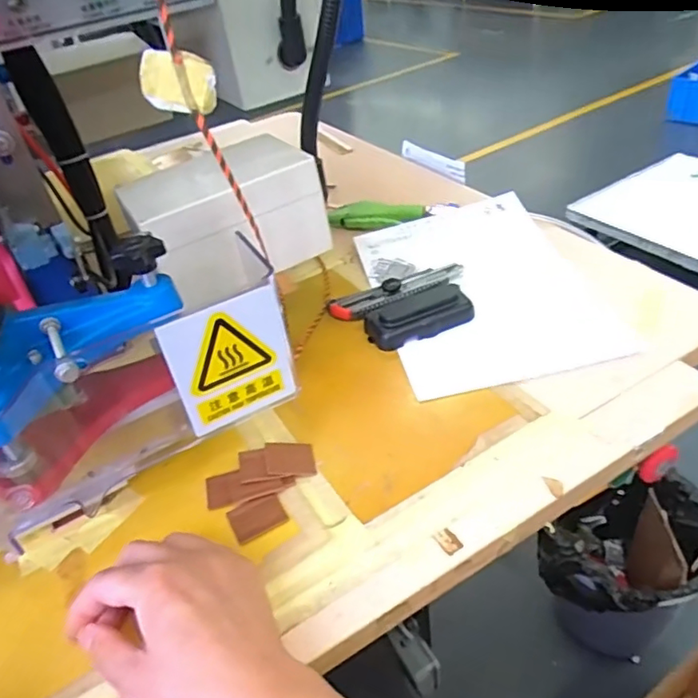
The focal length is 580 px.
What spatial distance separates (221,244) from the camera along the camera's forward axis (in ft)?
1.627

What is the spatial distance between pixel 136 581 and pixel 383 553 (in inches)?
6.34

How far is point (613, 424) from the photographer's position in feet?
1.531

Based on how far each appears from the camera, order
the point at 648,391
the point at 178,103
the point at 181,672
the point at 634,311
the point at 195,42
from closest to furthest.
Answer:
the point at 181,672 → the point at 178,103 → the point at 648,391 → the point at 634,311 → the point at 195,42

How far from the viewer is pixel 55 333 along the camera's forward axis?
14.72 inches

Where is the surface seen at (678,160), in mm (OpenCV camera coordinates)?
(1259, -719, 2228)

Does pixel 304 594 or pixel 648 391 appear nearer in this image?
pixel 304 594

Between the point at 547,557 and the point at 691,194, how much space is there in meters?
1.698

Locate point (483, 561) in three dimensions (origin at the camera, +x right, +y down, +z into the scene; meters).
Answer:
(0.095, 0.149, 0.409)

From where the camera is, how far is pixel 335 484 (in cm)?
45.1

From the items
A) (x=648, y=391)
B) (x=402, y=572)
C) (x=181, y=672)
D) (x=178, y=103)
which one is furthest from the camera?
(x=648, y=391)

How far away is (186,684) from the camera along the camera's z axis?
0.975 feet

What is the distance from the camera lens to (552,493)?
0.424m

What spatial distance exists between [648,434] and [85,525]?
1.442 ft

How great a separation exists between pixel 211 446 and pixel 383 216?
42.5 cm

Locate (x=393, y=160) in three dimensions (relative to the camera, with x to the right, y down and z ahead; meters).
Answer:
(0.070, -0.296, 0.914)

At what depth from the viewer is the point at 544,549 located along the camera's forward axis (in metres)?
0.945

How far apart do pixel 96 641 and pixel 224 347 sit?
0.632ft

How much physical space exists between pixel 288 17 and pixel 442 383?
1.232 feet

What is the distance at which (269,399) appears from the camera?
1.424 ft

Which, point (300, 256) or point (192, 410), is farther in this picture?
point (300, 256)

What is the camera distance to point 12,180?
480 mm
